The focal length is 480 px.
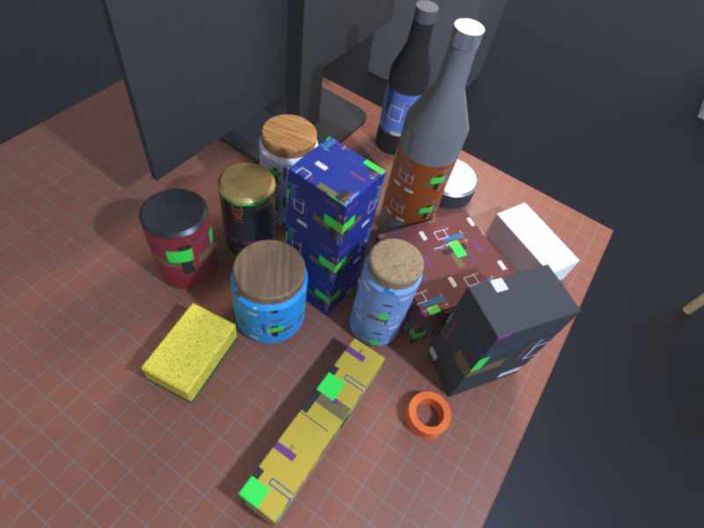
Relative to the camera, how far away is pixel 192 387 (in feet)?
1.653

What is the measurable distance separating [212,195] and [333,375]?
1.096 feet

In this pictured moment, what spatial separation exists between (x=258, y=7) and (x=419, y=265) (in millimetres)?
369

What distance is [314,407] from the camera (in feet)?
1.656

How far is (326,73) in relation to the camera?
205.1 cm

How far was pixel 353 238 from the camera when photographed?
0.511m

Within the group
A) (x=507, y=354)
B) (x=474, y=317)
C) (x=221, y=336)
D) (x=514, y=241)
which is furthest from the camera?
(x=514, y=241)

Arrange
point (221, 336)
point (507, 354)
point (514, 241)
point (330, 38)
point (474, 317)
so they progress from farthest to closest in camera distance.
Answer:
point (330, 38) → point (514, 241) → point (221, 336) → point (507, 354) → point (474, 317)

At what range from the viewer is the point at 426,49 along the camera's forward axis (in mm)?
665

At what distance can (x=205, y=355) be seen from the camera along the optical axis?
0.523m

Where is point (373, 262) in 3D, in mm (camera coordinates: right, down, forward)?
(22, -1, 486)

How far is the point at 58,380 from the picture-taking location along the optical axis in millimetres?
522

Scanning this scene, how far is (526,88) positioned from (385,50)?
2.265 feet

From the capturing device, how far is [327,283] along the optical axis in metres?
0.554

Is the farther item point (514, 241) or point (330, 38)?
point (330, 38)

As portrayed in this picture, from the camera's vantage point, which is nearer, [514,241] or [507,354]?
[507,354]

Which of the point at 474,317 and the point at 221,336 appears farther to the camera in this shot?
the point at 221,336

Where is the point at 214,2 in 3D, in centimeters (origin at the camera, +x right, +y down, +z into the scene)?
(-14.8, -28.1, 51.7)

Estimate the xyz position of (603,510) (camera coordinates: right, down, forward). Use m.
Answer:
(0.613, 0.602, 1.174)

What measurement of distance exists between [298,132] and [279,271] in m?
0.182

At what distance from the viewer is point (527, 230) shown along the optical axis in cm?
67.6

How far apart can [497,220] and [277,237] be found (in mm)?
314

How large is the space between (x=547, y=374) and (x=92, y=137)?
733 mm
